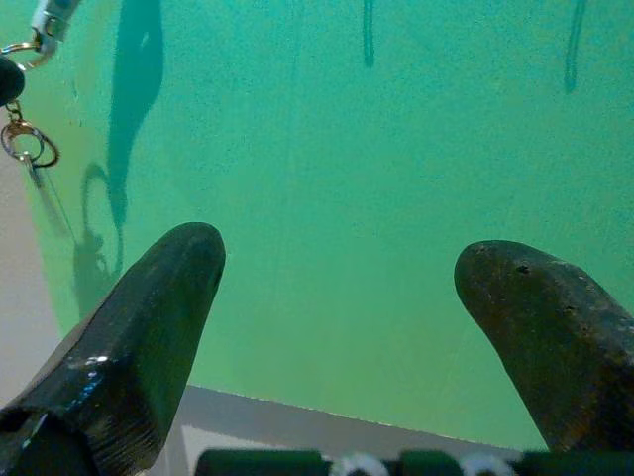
pixel (x=317, y=257) range from camera: 23.8 centimeters.
pixel (x=471, y=134) vs pixel (x=601, y=309) depth delta: 13.0 centimeters.
dist pixel (x=471, y=134) to pixel (x=90, y=92): 19.7 centimeters.
pixel (x=242, y=126) depth estimate: 20.8 centimeters.
pixel (x=90, y=92) depth from viewpoint: 21.2 centimeters.
pixel (x=613, y=247) distance from viewpoint: 20.9 centimeters.
pixel (x=138, y=266) observed depth: 7.6 centimeters.
